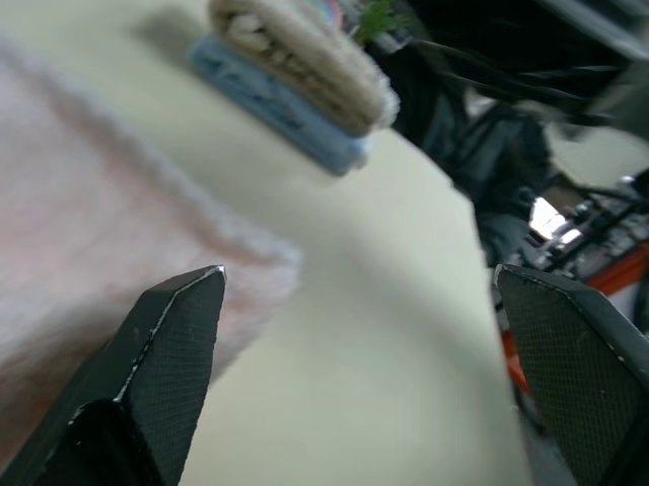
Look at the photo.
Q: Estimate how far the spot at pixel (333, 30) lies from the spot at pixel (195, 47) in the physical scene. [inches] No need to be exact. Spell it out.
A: Four inches.
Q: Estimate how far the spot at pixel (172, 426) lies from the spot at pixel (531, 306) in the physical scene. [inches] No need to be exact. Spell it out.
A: Three inches.
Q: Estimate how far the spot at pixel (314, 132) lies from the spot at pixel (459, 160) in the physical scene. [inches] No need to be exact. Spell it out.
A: Twenty-five inches.
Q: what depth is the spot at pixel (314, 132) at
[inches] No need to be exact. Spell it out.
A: Thirteen inches.
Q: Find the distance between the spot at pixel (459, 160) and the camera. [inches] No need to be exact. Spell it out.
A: Thirty-five inches.
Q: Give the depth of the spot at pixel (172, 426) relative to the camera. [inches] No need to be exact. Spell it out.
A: Three inches.
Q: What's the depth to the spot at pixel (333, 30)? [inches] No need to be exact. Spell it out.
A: Twelve inches.
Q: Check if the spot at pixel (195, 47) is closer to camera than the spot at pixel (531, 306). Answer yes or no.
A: No.
